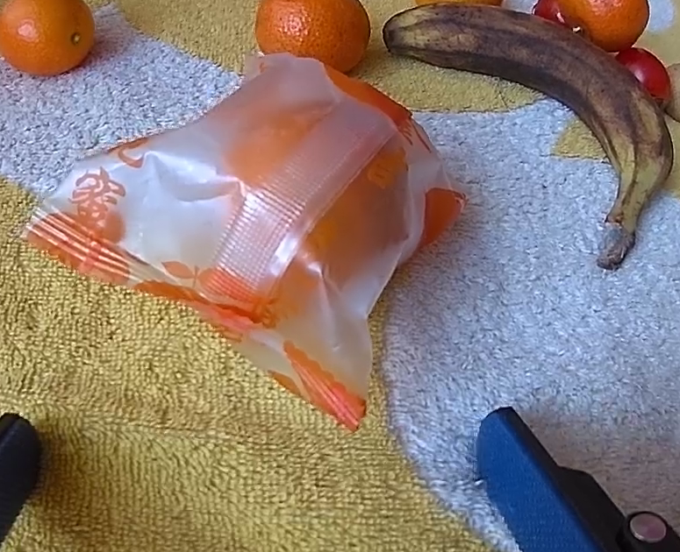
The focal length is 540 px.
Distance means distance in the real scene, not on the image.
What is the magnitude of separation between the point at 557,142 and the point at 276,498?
15.4 centimetres

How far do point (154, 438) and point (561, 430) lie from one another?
96 millimetres

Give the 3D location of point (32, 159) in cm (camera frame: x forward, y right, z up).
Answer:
(15.1, -9.8, 3.8)

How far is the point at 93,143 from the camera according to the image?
0.157 m

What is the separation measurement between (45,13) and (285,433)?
165mm

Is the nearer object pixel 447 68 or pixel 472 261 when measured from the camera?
pixel 472 261

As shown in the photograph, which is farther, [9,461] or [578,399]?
[578,399]

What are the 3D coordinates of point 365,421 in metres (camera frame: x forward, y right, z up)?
(0.120, 0.006, -0.033)

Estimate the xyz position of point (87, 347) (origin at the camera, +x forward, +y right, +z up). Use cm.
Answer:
(12.1, -6.1, -1.8)

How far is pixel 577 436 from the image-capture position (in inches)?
4.83

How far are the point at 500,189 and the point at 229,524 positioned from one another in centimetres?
12.5

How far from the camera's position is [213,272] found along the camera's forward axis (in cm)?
9.7

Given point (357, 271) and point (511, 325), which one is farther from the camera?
point (511, 325)

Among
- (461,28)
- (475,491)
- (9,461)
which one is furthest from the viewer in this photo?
(461,28)

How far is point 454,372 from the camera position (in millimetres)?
130

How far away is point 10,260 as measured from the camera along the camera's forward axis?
12.9 centimetres

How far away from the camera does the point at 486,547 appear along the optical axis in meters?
0.104

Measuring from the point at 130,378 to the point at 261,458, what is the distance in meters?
0.037

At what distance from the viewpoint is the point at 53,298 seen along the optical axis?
0.413 feet

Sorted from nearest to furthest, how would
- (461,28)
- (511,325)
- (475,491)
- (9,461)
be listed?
(9,461)
(475,491)
(511,325)
(461,28)

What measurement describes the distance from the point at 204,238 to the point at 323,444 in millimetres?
52

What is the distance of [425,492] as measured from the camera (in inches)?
4.34

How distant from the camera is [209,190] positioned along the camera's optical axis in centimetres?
9.7
